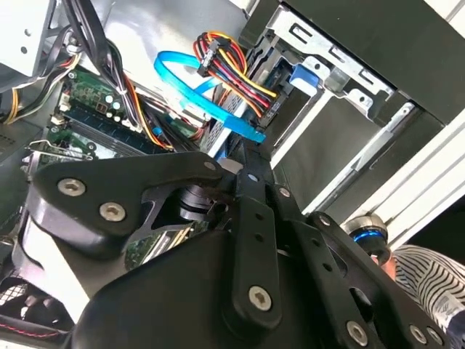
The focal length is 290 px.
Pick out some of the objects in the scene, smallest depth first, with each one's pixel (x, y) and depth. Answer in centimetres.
- multicolored wire bundle: [224, 59]; 16.9 cm
- black cable bundle: [86, 25]; 18.2 cm
- black cable bundle: [51, 63]; 23.3 cm
- black cable bundle: [177, 140]; 27.7 cm
- black cable bundle: [54, 74]; 29.3 cm
- multicolored wire bundle: [52, 80]; 29.8 cm
- green circuit board: [84, 88]; 30.9 cm
- green circuit board: [56, 135]; 33.5 cm

